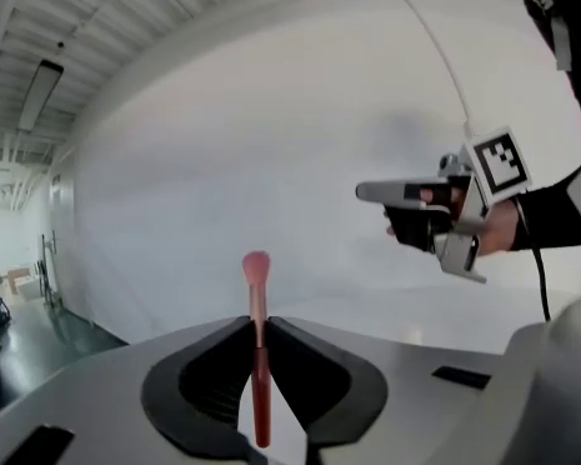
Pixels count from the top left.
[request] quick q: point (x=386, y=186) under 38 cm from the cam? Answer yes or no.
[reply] yes
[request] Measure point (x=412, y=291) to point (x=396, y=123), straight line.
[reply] 61.8 cm
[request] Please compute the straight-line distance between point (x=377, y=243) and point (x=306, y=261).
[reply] 27.3 cm
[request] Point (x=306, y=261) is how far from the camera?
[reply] 73.5 cm
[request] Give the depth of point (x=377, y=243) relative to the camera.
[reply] 67.1 cm
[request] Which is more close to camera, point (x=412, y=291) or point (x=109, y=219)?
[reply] point (x=412, y=291)
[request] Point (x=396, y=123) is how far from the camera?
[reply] 60.6 cm
